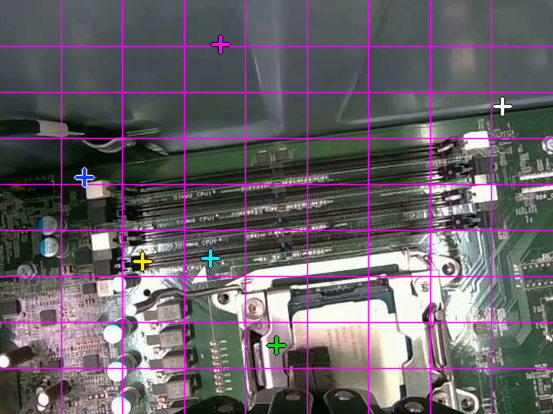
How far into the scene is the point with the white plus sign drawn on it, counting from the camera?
Approximately 16.7 cm.

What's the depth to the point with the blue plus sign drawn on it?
The camera is 17.5 cm from the point with the blue plus sign drawn on it.

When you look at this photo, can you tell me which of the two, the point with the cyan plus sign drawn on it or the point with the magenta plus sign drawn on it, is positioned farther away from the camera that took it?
The farther one is the point with the cyan plus sign drawn on it.

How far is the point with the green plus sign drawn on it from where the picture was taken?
I'd say 16.0 cm.

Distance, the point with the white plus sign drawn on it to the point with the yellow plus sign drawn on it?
Around 16.3 cm.

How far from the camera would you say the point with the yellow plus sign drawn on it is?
It's about 16.8 cm away.

